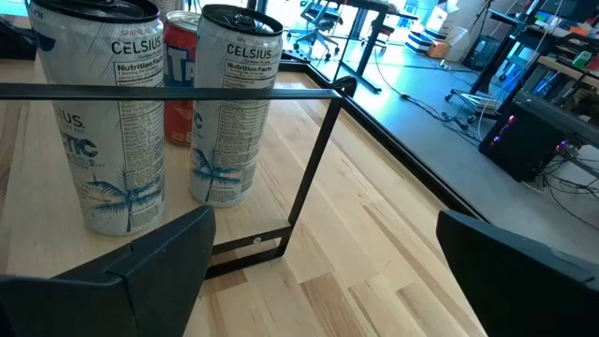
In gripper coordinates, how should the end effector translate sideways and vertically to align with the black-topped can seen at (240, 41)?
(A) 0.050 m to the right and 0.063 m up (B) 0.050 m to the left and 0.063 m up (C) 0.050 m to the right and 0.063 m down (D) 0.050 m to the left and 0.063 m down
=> (B)
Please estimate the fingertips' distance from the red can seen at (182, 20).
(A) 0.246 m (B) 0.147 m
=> (A)
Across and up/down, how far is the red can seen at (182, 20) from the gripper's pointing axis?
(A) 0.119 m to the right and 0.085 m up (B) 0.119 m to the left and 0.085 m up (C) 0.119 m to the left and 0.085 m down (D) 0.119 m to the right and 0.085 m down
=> (B)
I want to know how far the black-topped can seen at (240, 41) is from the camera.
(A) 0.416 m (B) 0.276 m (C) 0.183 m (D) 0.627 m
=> (C)
